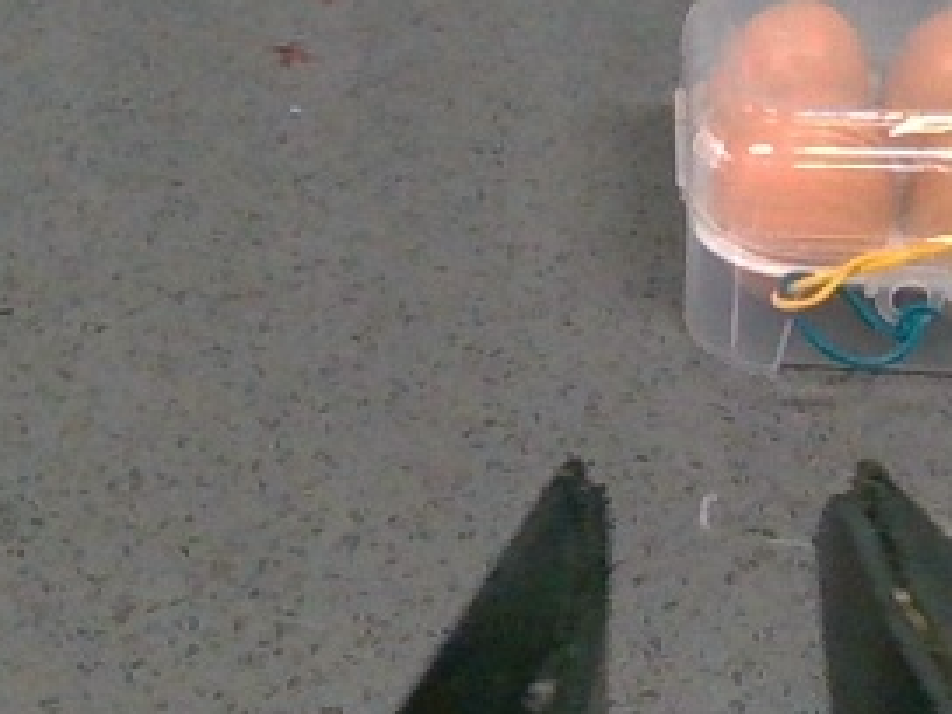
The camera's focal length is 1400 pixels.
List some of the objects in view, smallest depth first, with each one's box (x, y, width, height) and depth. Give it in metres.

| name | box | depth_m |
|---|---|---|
| orange egg | [700, 108, 200, 154] | 0.310 |
| orange egg | [710, 0, 162, 108] | 0.346 |

